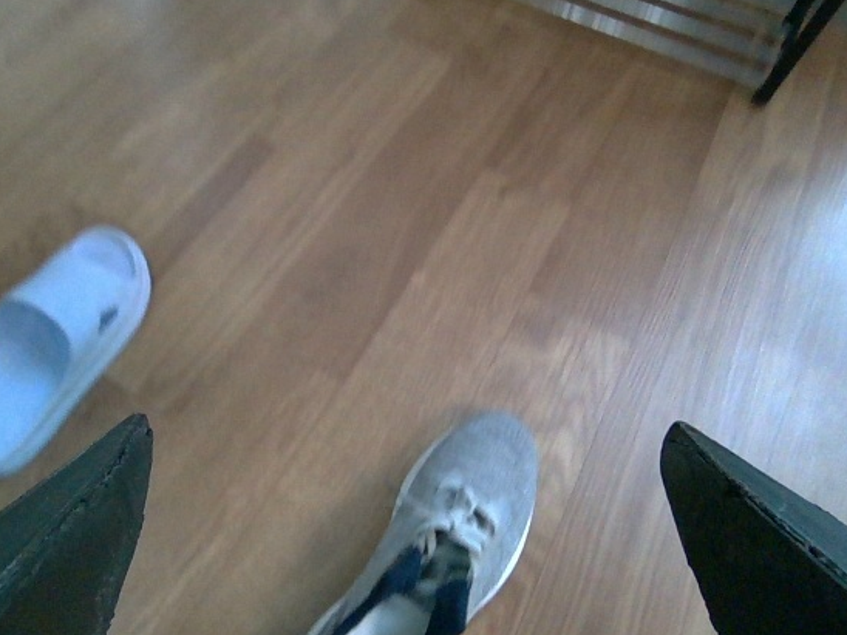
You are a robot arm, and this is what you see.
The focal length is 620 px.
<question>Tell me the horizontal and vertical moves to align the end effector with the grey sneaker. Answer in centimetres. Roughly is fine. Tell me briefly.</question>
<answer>You'd go 5 cm to the right and 27 cm down.</answer>
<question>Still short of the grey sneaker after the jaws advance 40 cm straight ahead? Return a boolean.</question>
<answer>False</answer>
